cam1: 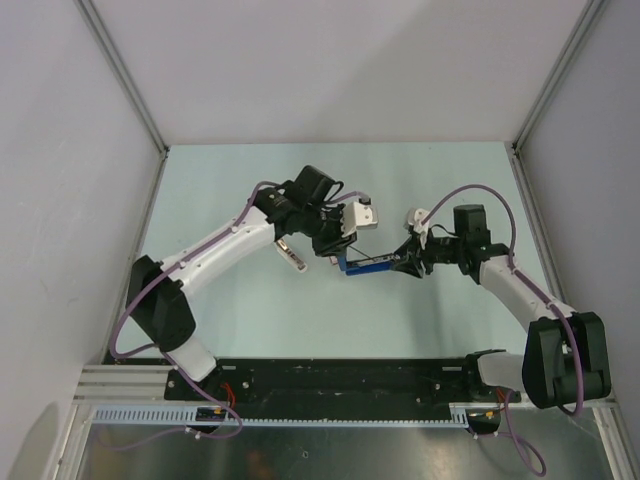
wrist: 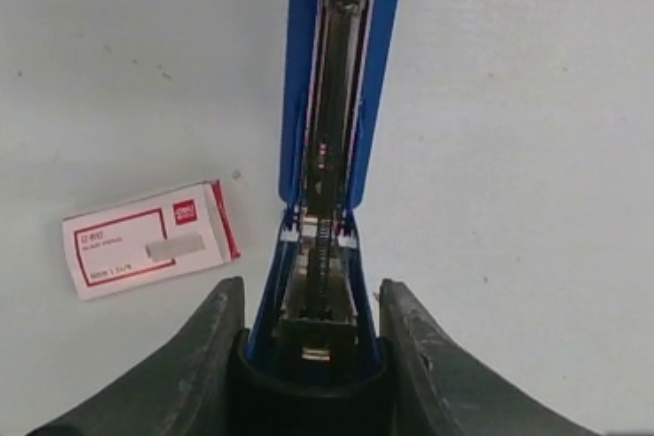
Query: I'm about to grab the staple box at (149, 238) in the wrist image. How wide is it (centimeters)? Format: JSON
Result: {"value_cm": 3.7}
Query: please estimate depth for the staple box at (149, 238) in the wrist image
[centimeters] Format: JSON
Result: {"value_cm": 30.7}
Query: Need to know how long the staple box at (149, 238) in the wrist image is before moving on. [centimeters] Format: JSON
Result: {"value_cm": 7.3}
